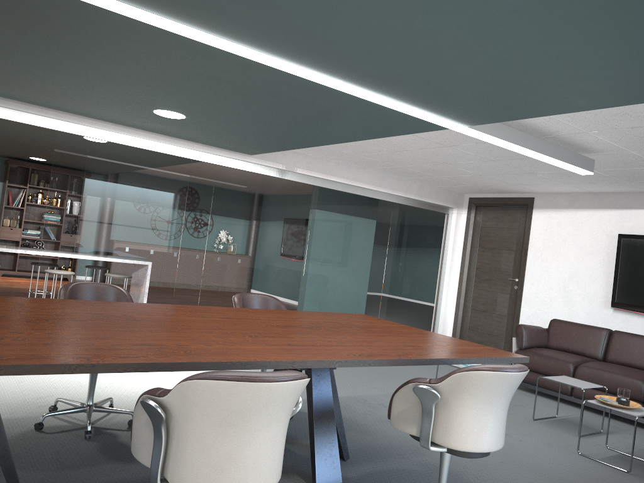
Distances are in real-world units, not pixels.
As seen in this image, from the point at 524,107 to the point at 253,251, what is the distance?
12.2 feet

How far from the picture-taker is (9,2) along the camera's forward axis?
96.9 inches

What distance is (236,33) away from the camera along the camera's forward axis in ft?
8.16

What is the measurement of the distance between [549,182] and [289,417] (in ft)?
17.3

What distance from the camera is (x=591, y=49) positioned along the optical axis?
2.18 meters

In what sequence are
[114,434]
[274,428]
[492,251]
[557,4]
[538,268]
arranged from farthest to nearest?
[492,251] → [538,268] → [114,434] → [557,4] → [274,428]

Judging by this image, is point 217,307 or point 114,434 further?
point 217,307

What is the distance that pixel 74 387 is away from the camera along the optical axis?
12.3 feet

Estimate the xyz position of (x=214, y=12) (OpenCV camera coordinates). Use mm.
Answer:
(-442, -938, 2288)

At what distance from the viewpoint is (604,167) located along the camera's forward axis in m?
5.03

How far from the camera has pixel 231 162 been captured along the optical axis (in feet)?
19.3

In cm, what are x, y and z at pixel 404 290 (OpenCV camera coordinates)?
(112, 66, 754)

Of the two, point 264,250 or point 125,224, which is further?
point 264,250

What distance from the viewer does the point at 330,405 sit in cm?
279

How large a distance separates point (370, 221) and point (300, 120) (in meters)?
3.25

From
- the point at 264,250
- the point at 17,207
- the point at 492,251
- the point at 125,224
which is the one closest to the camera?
the point at 125,224

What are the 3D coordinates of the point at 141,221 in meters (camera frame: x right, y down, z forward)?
(-1.75, -0.20, 5.40)

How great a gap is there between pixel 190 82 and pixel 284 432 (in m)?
2.39

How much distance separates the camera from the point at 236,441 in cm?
157

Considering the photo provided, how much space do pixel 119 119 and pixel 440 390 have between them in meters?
3.81

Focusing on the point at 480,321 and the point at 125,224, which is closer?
the point at 125,224

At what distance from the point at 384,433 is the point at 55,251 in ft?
10.9

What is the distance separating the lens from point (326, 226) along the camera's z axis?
6.70m
